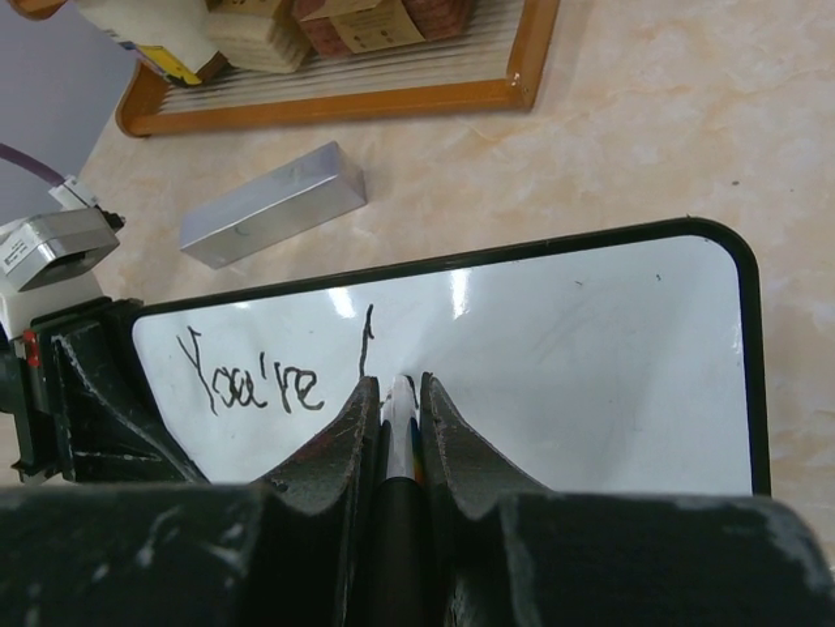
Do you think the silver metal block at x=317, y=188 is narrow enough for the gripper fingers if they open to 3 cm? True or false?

false

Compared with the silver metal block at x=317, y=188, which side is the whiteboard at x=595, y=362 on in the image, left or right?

right

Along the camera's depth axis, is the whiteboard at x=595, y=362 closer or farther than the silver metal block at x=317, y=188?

closer

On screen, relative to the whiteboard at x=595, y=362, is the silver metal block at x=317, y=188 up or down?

up

